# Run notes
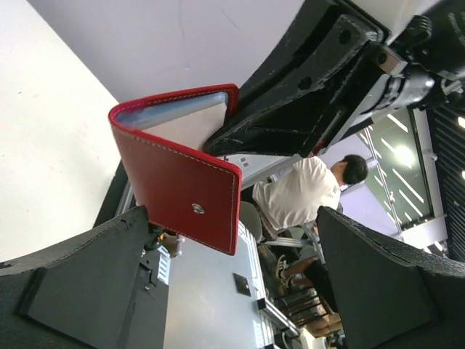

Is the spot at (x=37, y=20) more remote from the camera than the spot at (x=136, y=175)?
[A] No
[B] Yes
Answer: B
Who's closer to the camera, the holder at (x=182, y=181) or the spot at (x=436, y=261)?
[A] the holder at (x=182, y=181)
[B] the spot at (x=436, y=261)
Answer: B
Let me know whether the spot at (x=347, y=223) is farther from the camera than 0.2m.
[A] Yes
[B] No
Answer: B
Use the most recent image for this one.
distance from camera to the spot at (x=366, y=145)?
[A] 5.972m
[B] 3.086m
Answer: B
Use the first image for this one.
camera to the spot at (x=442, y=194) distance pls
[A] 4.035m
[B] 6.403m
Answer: A
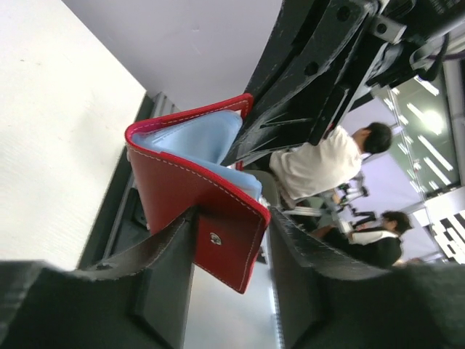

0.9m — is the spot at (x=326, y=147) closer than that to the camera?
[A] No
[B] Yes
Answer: A
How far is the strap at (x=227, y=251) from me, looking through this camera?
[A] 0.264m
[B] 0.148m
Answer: B
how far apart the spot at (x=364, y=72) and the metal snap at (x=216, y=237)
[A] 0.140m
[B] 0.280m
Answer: A
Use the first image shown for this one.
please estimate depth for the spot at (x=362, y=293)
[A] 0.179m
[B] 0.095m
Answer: B
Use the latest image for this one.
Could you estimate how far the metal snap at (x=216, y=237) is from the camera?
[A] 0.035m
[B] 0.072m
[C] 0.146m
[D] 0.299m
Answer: C
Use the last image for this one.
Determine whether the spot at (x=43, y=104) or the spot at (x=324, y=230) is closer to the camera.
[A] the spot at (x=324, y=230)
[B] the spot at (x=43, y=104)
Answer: B
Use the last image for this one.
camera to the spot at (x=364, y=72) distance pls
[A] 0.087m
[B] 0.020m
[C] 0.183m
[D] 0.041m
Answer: C
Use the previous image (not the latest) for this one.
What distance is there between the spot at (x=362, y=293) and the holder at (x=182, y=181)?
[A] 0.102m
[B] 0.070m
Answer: A
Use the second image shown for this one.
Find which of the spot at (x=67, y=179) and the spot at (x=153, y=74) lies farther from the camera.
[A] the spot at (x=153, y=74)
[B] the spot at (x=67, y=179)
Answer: A
